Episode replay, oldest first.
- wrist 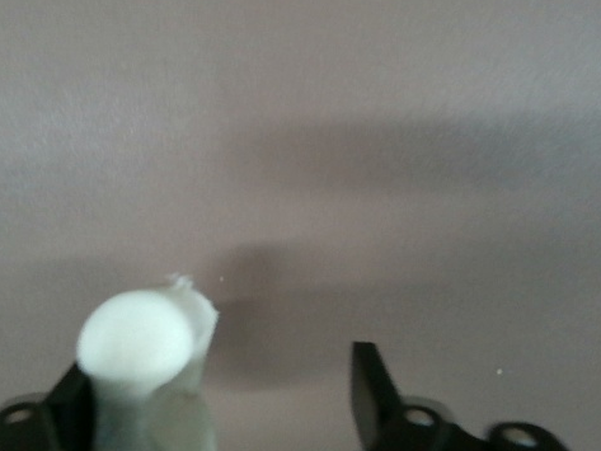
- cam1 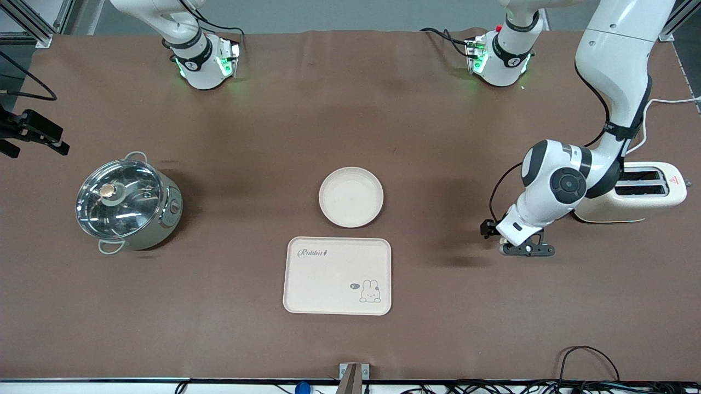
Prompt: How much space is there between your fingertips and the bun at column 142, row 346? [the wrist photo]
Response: 4.5 cm

